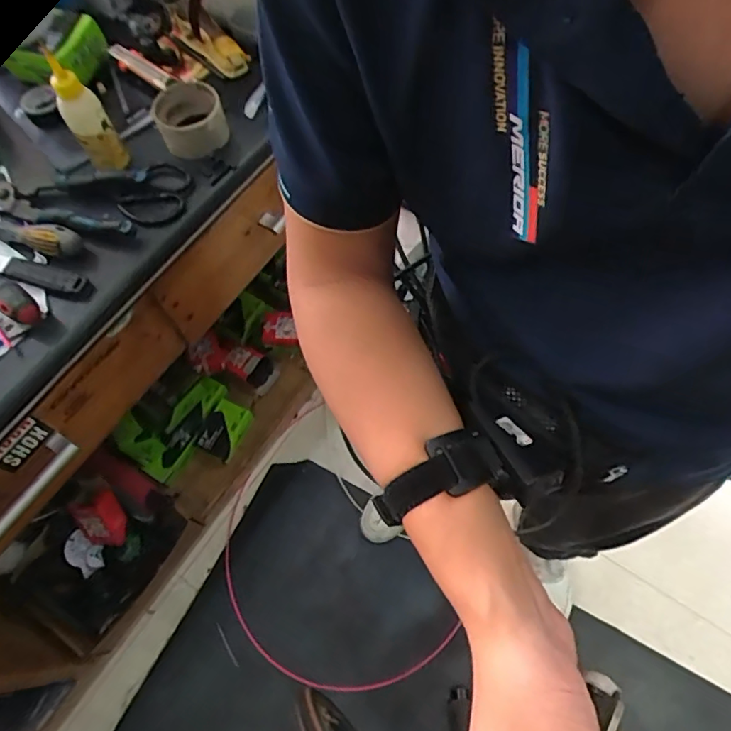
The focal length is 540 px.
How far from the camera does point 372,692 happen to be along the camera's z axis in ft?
3.902

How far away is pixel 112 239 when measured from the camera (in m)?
0.619

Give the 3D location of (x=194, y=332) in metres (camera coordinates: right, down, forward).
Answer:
(-0.249, -0.048, 0.794)

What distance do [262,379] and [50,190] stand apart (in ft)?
2.514

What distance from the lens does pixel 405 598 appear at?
1.235 metres

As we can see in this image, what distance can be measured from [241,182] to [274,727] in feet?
3.915

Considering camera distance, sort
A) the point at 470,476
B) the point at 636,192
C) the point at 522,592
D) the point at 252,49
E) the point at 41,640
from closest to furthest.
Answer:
the point at 636,192 < the point at 522,592 < the point at 470,476 < the point at 252,49 < the point at 41,640

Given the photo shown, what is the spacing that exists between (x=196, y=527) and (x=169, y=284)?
63.8 cm

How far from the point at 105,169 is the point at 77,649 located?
2.944 ft

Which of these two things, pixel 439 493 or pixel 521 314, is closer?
pixel 439 493

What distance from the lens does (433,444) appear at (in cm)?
31.6

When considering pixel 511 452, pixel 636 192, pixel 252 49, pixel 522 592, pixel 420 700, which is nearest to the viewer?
pixel 636 192

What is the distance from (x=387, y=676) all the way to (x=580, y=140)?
120.7cm

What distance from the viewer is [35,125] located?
0.748 meters

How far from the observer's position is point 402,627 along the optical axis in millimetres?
1207

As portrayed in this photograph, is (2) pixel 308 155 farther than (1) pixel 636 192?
Yes

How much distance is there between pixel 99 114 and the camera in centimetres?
63.0

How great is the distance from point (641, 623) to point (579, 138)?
1.388 metres

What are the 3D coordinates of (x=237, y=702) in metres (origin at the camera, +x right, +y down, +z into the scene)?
(-0.290, 0.763, 1.229)

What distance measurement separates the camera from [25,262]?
2.065 feet

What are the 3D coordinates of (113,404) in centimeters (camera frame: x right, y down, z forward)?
(-33.6, 5.3, 72.6)

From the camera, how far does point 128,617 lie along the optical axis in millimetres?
1093

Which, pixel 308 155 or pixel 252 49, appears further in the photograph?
pixel 252 49
